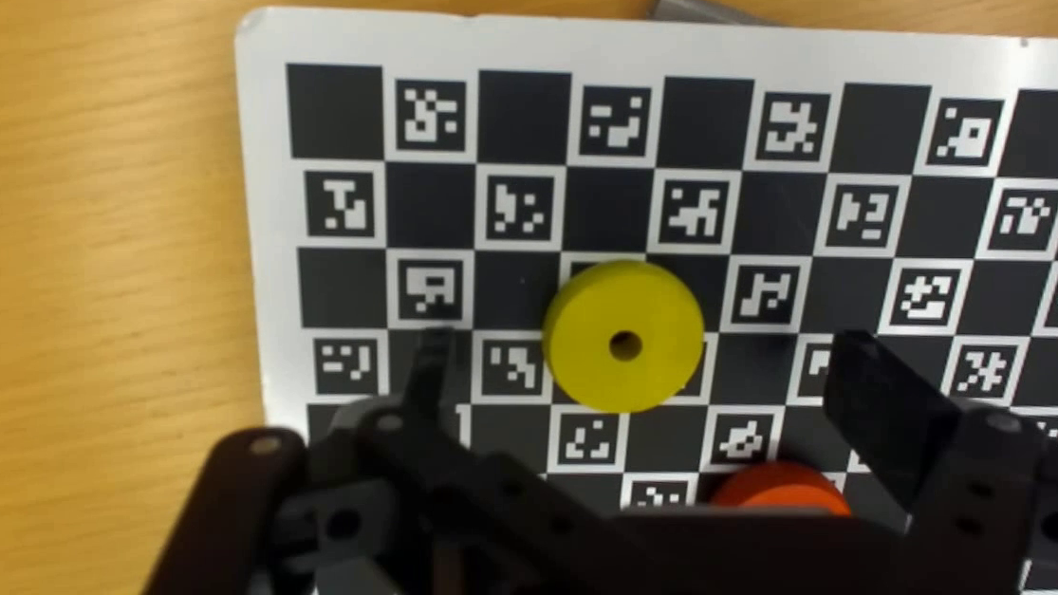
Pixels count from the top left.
the yellow block at pixel 595,340 how wide
Answer:
37 millimeters
which one closer to camera, the orange block at pixel 780,486 or the checkered board?
Answer:
the checkered board
How far does the camera sit from the yellow block at pixel 595,340?
Answer:
157 millimeters
